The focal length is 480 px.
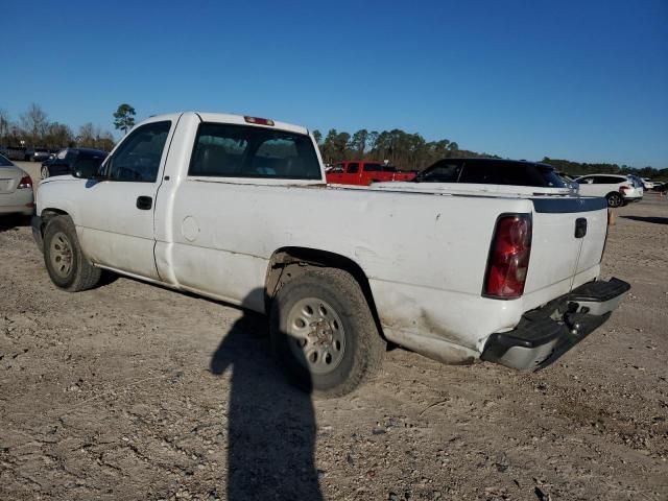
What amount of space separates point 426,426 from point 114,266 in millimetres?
3359

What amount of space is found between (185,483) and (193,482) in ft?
0.13

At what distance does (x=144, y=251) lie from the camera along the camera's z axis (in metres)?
4.22

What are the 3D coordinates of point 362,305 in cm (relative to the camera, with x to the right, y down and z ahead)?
(18, 34, 301)

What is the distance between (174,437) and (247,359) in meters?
1.18

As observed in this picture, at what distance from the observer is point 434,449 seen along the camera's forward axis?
2785 mm

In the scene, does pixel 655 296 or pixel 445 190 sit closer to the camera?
pixel 445 190

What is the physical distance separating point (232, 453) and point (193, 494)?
0.35 m

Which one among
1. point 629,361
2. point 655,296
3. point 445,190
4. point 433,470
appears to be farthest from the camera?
point 655,296

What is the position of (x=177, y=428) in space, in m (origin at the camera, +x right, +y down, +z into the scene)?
(-0.93, 1.06, 2.85)

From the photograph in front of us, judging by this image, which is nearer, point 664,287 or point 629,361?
point 629,361

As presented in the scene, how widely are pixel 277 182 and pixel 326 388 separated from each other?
2213 millimetres

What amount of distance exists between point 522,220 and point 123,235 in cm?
349

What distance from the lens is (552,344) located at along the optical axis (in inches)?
105

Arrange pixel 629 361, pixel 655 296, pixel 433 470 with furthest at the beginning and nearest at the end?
pixel 655 296
pixel 629 361
pixel 433 470

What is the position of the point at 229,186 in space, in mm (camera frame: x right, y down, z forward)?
(-803, -491, 3666)

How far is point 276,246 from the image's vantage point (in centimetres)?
335

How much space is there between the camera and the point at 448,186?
6574 mm

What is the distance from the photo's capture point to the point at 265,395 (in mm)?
3320

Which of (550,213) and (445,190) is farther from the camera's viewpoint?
(445,190)

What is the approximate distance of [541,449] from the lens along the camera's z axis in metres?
2.84

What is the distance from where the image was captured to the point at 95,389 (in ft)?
10.7

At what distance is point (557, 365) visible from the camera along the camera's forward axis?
4051 mm
